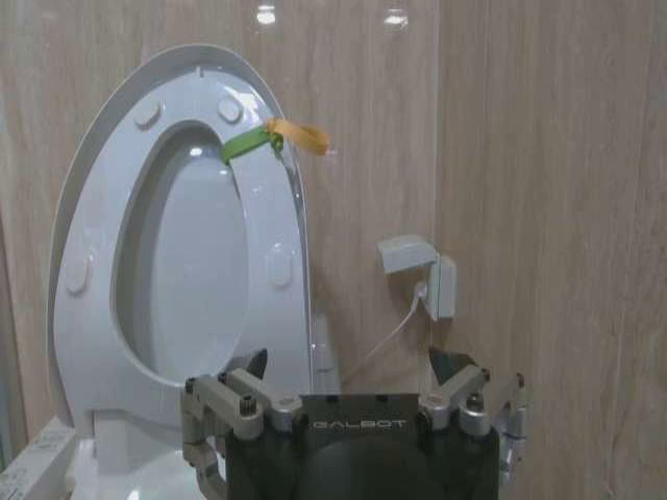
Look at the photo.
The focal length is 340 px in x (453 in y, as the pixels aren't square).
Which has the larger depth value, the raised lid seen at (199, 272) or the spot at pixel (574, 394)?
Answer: raised lid seen at (199, 272)
